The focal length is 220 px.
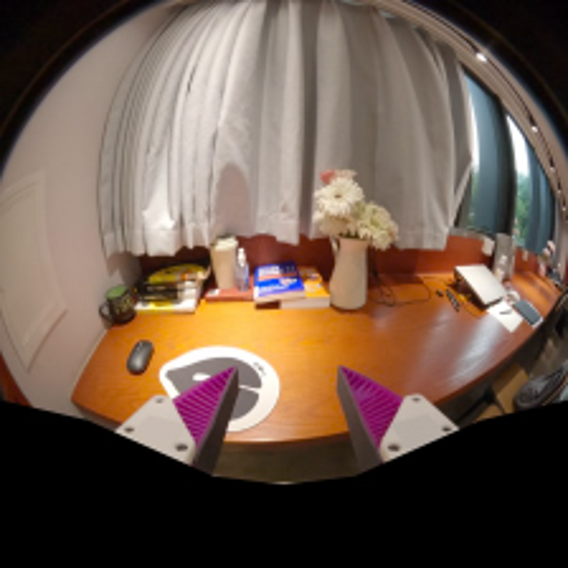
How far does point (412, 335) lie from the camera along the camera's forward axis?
53.7cm

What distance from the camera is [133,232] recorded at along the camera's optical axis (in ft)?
1.641

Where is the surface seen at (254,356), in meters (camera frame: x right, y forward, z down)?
(-0.067, 0.485, 0.166)

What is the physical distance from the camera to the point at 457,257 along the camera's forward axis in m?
0.880

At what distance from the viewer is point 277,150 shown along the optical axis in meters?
0.602

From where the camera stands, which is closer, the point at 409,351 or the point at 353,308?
the point at 409,351

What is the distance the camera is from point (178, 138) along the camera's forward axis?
428mm

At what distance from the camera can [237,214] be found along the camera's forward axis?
644mm

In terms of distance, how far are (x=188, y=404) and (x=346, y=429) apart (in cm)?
33.8

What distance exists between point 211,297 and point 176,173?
0.390 metres

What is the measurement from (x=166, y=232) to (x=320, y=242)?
0.533 meters

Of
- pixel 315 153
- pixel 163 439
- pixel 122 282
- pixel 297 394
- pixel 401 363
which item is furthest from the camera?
pixel 122 282

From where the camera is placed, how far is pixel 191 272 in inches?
25.99

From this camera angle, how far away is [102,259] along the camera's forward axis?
0.510m

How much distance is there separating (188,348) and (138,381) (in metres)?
0.161

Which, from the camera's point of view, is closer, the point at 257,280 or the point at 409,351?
the point at 409,351

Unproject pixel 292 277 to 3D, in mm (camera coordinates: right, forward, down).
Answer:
(27, 707, -18)

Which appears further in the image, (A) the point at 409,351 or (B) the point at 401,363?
(A) the point at 409,351

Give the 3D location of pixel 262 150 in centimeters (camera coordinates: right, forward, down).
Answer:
(-7.1, 62.2, -42.6)

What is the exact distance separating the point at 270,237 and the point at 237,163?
305 millimetres

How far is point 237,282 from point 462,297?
2.944ft

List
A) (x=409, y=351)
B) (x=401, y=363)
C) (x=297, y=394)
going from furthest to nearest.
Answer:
(x=409, y=351) > (x=401, y=363) > (x=297, y=394)

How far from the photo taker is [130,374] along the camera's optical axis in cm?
39.6
